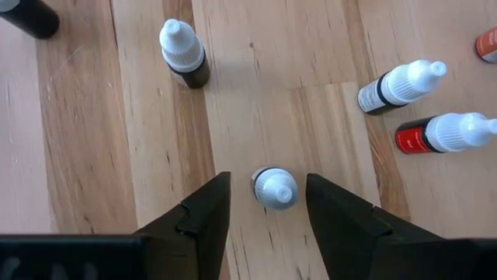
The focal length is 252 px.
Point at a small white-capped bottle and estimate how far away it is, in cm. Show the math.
Position in the image: (273, 187)
Endpoints: (273, 168), (278, 210)
Apparent size = sqrt((278 - 273)^2 + (210 - 168)^2) = 42 px
True size ≈ 1.7 cm
Distance = focal length * true size / apparent size = 252 * 1.7 / 42 = 10.2 cm
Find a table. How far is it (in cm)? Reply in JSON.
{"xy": [256, 101], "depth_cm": 14.4}
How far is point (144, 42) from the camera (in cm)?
14.5
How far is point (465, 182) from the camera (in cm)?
14.6
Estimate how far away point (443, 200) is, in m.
0.144
